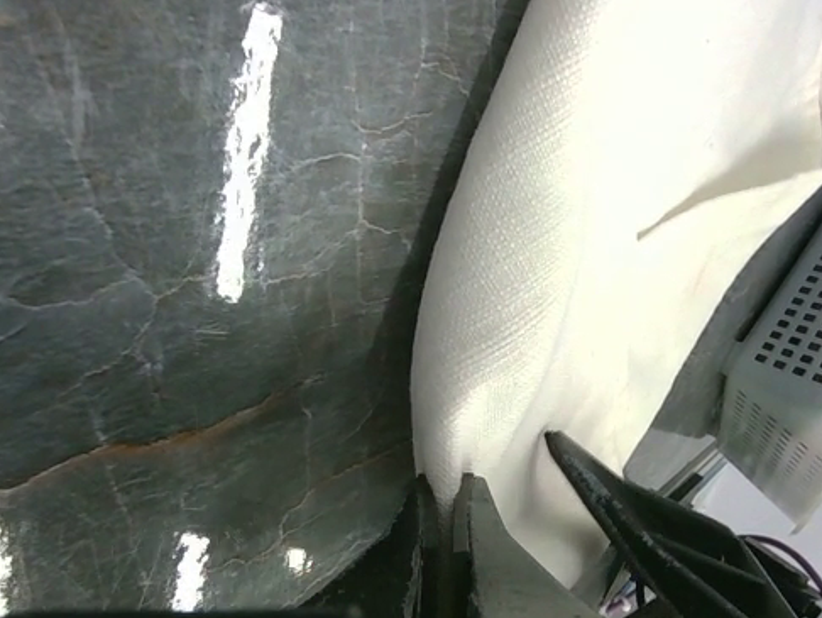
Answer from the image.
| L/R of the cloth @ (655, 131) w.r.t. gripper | right |
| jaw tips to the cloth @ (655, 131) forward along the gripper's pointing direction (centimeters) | 10 |
